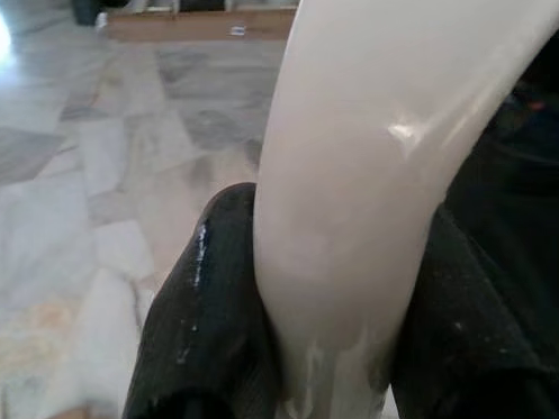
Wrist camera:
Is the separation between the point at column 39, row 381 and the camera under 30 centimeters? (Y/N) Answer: N
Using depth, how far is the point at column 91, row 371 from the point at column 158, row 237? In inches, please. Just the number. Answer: 12.8
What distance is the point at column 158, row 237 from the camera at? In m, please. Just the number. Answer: 1.021
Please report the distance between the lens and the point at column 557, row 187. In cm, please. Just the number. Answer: 89.3
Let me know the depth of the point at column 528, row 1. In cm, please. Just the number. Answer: 8.0
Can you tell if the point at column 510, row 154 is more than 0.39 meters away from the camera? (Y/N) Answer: Y
